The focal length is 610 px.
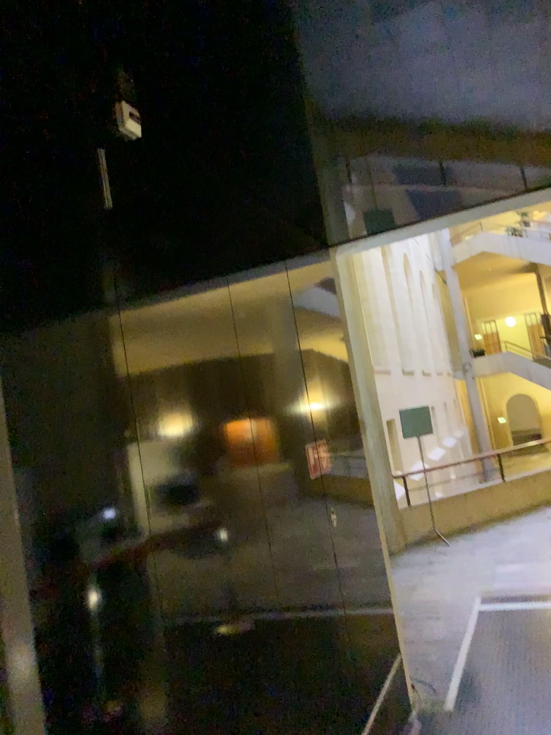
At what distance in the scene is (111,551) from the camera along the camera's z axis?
1.43 metres

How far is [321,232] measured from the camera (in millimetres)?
3906

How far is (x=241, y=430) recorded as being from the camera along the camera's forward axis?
6.98 feet

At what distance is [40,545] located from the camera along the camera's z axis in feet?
3.95

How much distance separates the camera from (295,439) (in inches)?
112

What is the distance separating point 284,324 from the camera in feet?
9.28

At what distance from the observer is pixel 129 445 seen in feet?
5.22

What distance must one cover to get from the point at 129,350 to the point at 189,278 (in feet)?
1.58

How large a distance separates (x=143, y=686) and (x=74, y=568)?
386 millimetres

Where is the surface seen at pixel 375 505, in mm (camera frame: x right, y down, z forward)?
(652, 934, 3902)

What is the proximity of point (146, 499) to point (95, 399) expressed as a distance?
33 centimetres

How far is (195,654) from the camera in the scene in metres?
1.68

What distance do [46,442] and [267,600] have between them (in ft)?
3.87

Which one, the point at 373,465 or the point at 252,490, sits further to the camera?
the point at 373,465

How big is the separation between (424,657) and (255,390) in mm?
3171

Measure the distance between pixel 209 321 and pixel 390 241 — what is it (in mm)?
2023

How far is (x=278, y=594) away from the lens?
2.23 m

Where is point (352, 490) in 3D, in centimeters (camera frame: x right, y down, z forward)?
(45, 75, 348)

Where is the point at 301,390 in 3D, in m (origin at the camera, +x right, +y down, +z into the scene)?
(0.14, 0.15, 3.03)
